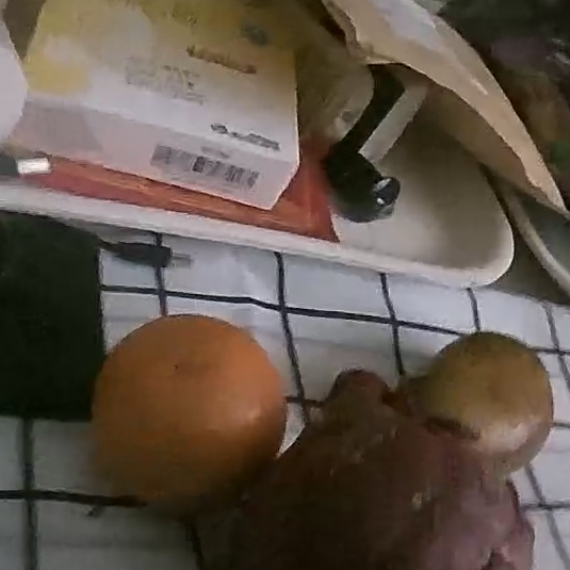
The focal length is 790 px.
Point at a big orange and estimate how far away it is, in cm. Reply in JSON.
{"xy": [191, 410], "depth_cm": 18.6}
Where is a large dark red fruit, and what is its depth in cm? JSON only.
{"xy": [376, 549], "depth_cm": 16.2}
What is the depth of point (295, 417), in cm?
26.0
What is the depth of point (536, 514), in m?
0.291
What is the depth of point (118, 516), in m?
0.207
